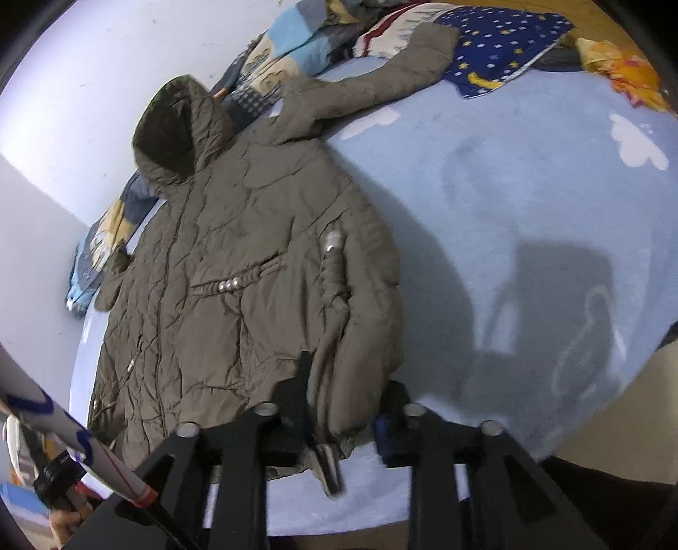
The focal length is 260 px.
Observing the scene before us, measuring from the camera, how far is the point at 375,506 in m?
0.121

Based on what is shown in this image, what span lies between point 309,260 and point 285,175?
0.138 meters

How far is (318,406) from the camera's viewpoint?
0.266ft

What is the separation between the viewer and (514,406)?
11.1cm

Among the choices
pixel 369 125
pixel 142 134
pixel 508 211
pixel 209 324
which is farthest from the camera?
pixel 142 134

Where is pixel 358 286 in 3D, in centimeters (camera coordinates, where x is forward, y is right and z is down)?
(12.3, 0.9, 0.5)

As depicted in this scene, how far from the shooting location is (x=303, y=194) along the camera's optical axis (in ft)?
0.746

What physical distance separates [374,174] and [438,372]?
0.196 metres

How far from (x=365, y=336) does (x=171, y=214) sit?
0.525m

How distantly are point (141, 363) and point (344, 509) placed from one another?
0.287m

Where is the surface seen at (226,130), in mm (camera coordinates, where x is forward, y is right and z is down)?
(474, -246, -324)

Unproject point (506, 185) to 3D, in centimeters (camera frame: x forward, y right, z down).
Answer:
(17.7, 14.1, -7.8)

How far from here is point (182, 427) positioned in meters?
0.059

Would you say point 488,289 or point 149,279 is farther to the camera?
point 149,279

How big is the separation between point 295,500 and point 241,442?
0.155 m

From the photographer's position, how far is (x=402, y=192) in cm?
22.1

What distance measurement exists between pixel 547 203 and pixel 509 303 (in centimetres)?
9.7

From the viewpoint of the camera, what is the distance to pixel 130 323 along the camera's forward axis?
0.315 metres

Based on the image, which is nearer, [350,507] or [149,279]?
[350,507]

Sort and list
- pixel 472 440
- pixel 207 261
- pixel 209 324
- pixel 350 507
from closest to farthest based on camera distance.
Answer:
pixel 472 440
pixel 350 507
pixel 209 324
pixel 207 261

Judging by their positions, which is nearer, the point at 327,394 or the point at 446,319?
the point at 327,394

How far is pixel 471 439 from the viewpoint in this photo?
0.061m

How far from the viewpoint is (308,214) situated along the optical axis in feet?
0.684
